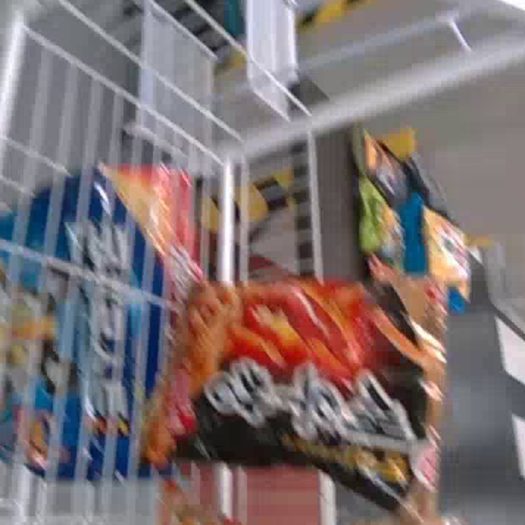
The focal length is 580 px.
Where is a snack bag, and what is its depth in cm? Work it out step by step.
Position in the image: (293, 371)
Edge pixels: (173, 357), (435, 405)
Size in pixels = sqrt((435 - 173)^2 + (405 - 357)^2) = 266 px
Actual size ≈ 18.5 cm
Depth = focal length * actual size / size in pixels = 580 * 18.5 / 266 = 40.3 cm
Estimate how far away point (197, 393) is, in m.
0.408
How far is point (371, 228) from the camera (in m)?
1.272
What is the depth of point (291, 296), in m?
0.430
